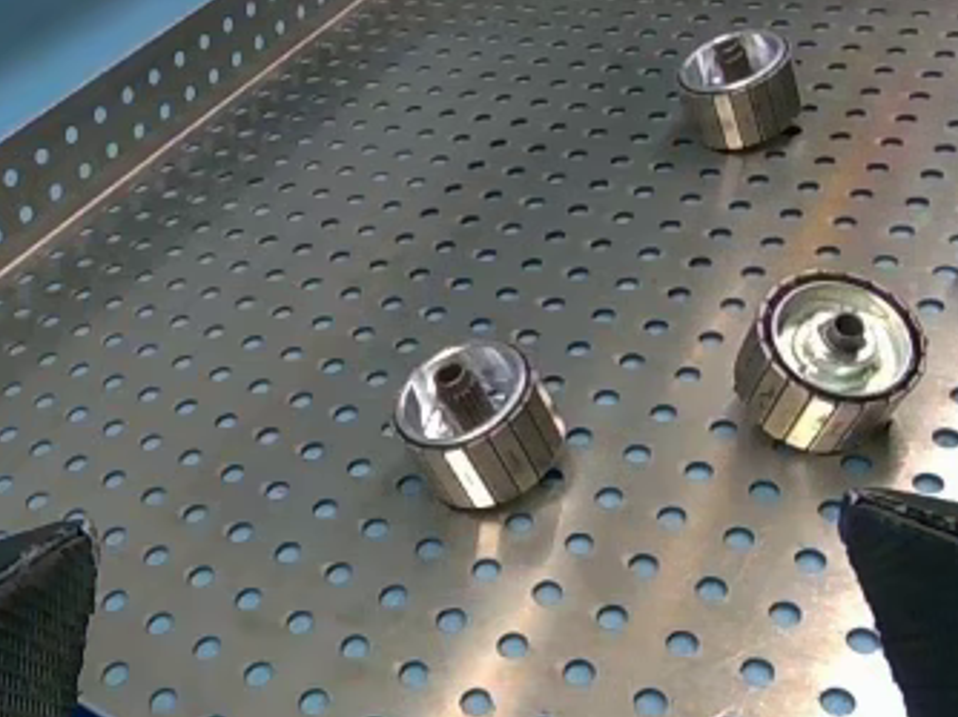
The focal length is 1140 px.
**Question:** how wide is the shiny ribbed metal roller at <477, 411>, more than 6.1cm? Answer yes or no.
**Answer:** No.

